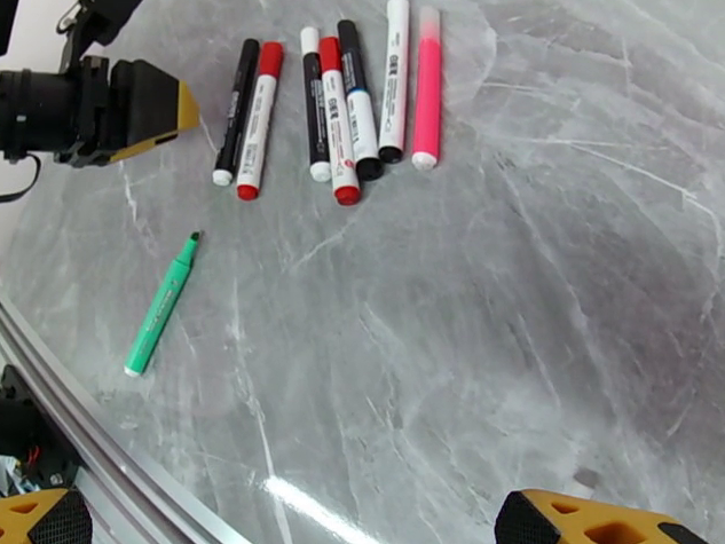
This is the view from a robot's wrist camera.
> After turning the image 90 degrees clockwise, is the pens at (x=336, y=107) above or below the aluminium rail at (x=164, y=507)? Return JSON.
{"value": "below"}
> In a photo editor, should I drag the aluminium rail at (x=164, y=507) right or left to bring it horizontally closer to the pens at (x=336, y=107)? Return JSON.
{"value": "right"}
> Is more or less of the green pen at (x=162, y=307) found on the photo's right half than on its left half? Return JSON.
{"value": "less"}
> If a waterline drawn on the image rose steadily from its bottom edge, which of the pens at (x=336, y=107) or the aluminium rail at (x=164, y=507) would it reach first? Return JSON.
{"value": "the aluminium rail"}
